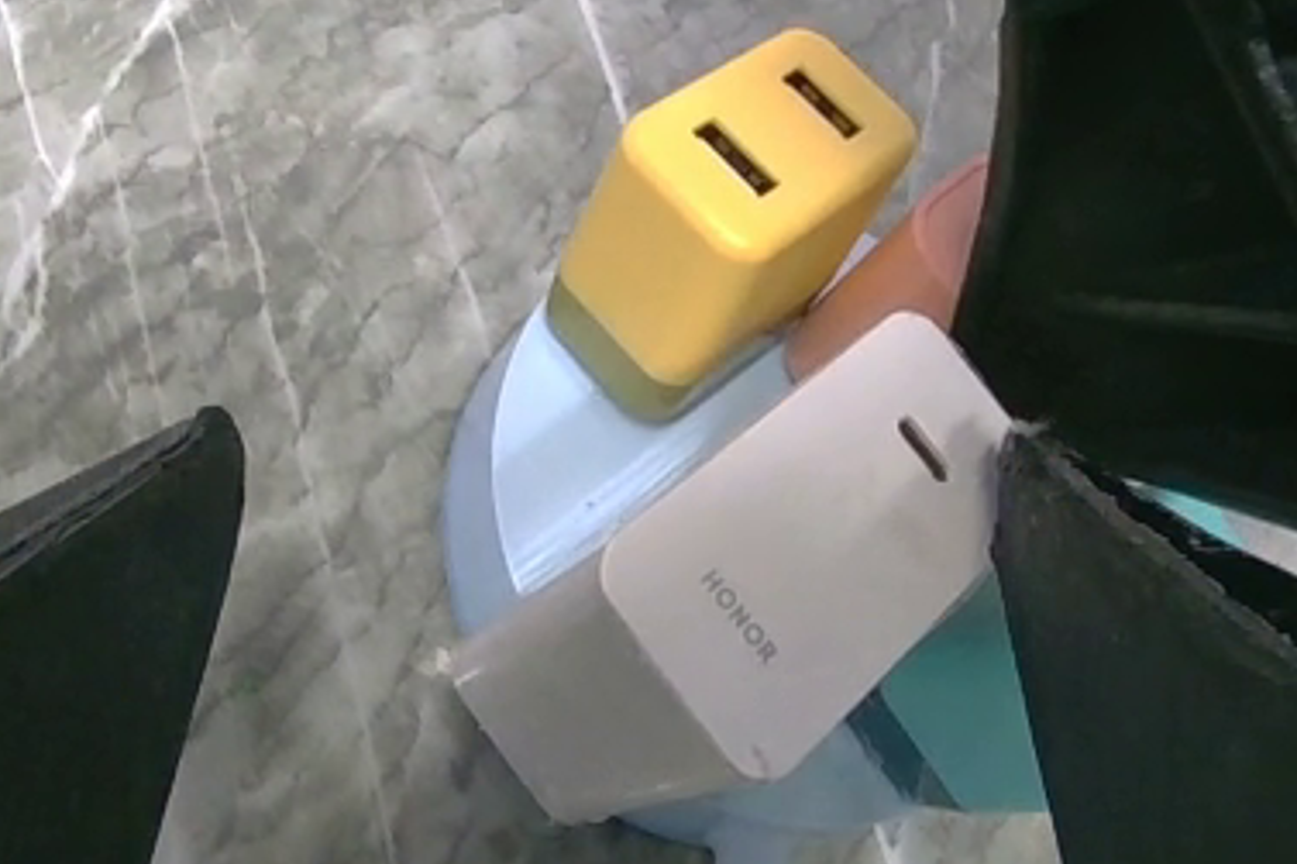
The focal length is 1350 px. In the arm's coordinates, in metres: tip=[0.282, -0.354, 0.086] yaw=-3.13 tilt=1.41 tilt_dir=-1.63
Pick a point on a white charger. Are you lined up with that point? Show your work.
White charger: pixel (689, 659)
Spot straight below the gripper: (495, 576)
Offset right in the picture ≈ 0.006 m
Offset up in the picture ≈ -0.023 m
Picture right, in the arm's axes = (cos(yaw), sin(yaw)) = (cos(-3.13), sin(-3.13)) = (-1.000, -0.012)
Picture up, in the arm's axes = (-sin(yaw), cos(yaw)) = (0.012, -1.000)
Move = offset right · picture right + offset up · picture up = 0.006 · (-1.000, -0.012) + (-0.023) · (0.012, -1.000) = (-0.006, 0.023) m
Goal = tip + move = (0.282, -0.354) + (-0.006, 0.023) = (0.276, -0.331) m
Distance to move = √((-0.006)² + 0.023²) = 0.024 m
Lined up (within 0.02 m)? 0.024 ≥ 0.02, so no
